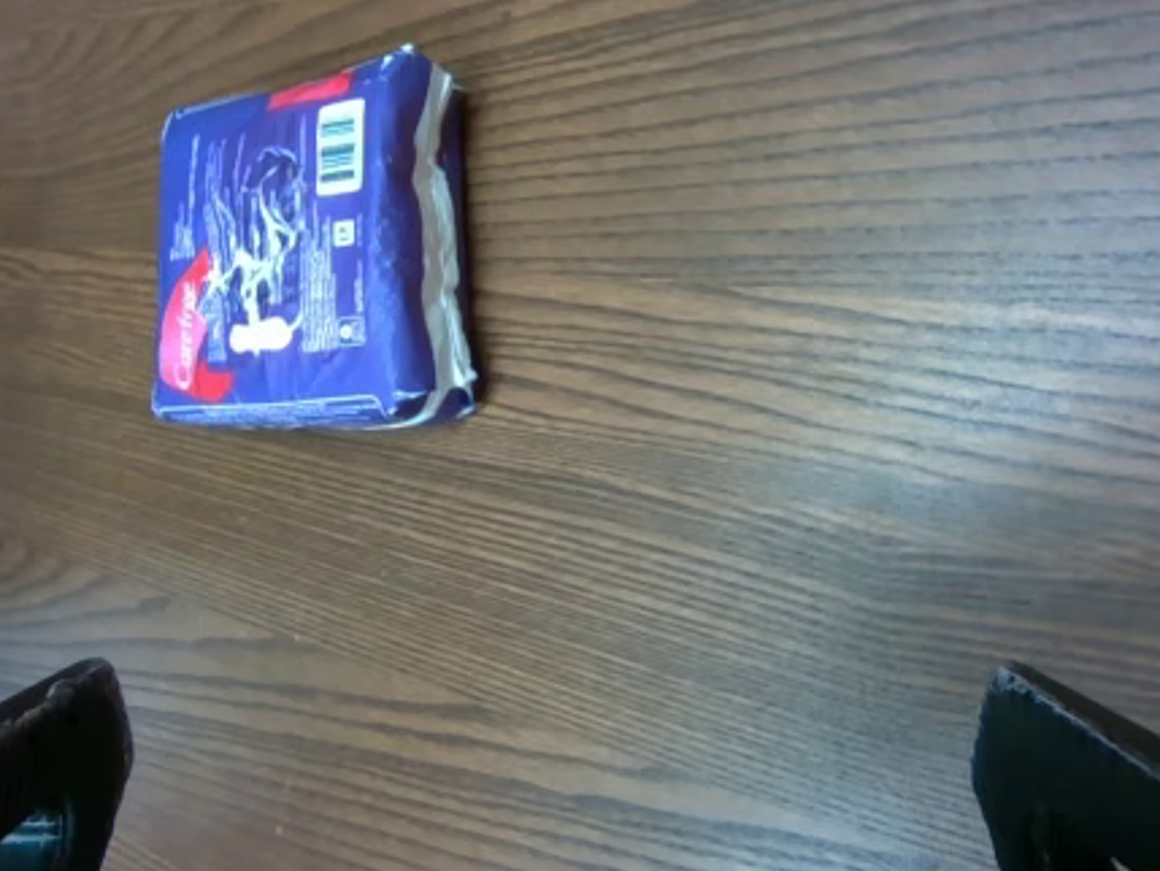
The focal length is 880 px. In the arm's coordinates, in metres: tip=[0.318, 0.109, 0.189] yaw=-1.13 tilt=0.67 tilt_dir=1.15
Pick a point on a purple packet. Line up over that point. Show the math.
Purple packet: at (312, 198)
Going straight down, the gripper lands at: (842, 537)
Error right in the image ≈ -0.168 m
Error up in the image ≈ 0.113 m
Image right, in the arm's axes = (cos(yaw), sin(yaw)) = (cos(-1.13), sin(-1.13)) = (0.427, -0.904)
Image up, in the arm's axes = (-sin(yaw), cos(yaw)) = (0.904, 0.427)
Move = error right * image right + error up * image up = -0.168 * (0.427, -0.904) + 0.113 * (0.904, 0.427) = (0.030, 0.200) m
Goal = tip + move = (0.318, 0.109) + (0.030, 0.200) = (0.348, 0.309) m
Distance to move = sqrt(0.030^2 + 0.200^2) = 0.202 m
Lined up before moving (within 0.02 m)? 0.202 >= 0.02, so no
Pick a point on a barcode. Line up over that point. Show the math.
Barcode: at (342, 117)
Going straight down, the gripper lands at: (842, 537)
Error right in the image ≈ -0.157 m
Error up in the image ≈ 0.140 m
Image right, in the arm's axes = (cos(yaw), sin(yaw)) = (cos(-1.13), sin(-1.13)) = (0.427, -0.904)
Image up, in the arm's axes = (-sin(yaw), cos(yaw)) = (0.904, 0.427)
Move = error right * image right + error up * image up = -0.157 * (0.427, -0.904) + 0.140 * (0.904, 0.427) = (0.060, 0.202) m
Goal = tip + move = (0.318, 0.109) + (0.060, 0.202) = (0.378, 0.311) m
Distance to move = sqrt(0.060^2 + 0.202^2) = 0.211 m
Lined up before moving (within 0.02 m)? 0.211 >= 0.02, so no
